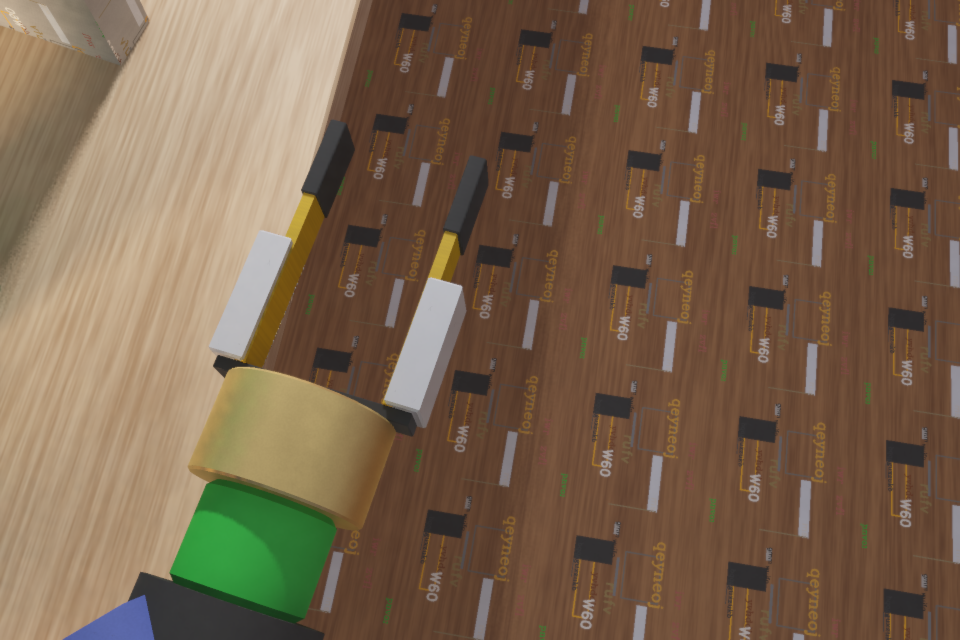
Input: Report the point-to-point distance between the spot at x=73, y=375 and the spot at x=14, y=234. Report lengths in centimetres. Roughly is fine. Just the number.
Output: 10
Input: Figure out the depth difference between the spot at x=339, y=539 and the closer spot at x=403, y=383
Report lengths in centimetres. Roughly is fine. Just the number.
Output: 99
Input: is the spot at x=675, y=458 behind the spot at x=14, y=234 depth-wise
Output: yes
